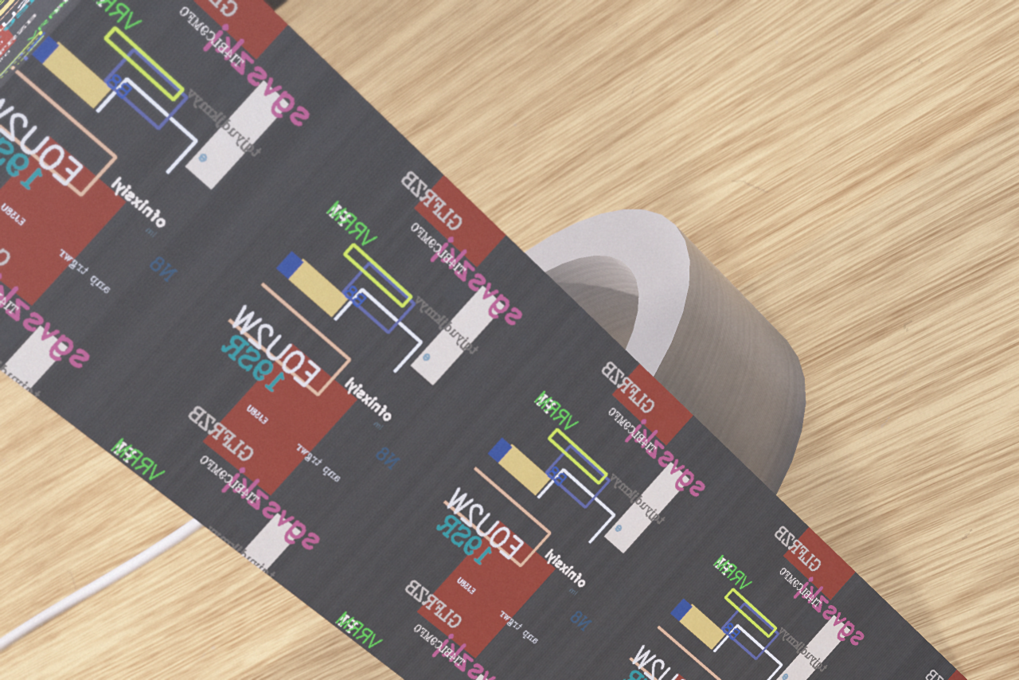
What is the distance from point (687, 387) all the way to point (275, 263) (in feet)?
0.530

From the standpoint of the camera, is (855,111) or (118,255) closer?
(118,255)

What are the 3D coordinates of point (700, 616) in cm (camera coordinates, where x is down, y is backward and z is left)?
(5.1, -32.7, -3.5)

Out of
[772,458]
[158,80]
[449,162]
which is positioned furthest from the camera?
[449,162]

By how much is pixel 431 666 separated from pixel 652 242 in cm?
17.2

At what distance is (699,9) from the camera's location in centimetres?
64.2

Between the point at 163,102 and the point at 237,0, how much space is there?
0.062 feet

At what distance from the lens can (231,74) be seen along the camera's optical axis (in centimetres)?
26.9

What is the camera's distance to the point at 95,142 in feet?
0.869

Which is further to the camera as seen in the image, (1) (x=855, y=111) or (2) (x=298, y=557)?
(1) (x=855, y=111)

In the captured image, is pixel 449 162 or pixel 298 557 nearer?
pixel 298 557

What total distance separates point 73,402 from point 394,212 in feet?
0.190

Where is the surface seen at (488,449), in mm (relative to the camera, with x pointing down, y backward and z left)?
(18, -302, 4)

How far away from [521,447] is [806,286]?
0.648 ft

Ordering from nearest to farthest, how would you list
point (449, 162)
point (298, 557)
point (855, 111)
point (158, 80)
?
point (158, 80), point (298, 557), point (855, 111), point (449, 162)

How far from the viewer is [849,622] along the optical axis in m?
0.340

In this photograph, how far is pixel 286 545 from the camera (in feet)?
0.966

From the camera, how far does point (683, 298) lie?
0.426m

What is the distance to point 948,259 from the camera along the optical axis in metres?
0.447

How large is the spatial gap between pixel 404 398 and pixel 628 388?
0.133ft

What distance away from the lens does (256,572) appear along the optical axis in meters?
0.599

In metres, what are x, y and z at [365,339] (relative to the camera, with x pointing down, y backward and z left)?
(0.000, -0.289, 0.023)

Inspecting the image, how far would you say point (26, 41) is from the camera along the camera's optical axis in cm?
26.3
